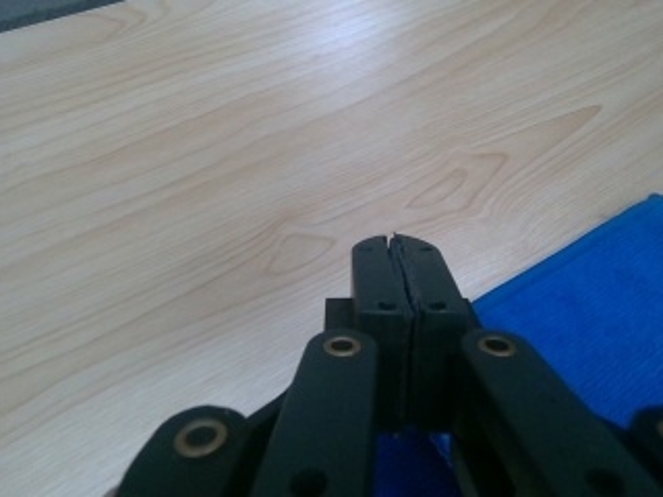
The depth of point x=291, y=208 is 8 inches.
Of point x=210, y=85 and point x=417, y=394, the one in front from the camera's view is point x=417, y=394.
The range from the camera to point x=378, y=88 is 9 inches.
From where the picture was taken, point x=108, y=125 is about 8 inches away.
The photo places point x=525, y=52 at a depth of 10 inches.
